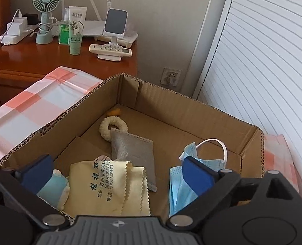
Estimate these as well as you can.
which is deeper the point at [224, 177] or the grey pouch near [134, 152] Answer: My answer is the grey pouch near [134, 152].
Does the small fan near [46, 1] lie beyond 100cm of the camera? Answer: no
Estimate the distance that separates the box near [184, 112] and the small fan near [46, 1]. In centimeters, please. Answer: Just about 59.0cm.
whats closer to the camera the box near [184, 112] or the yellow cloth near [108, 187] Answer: It looks like the yellow cloth is nearer.
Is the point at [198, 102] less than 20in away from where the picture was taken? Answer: yes
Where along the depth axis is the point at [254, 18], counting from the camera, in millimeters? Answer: Its depth is about 585mm.
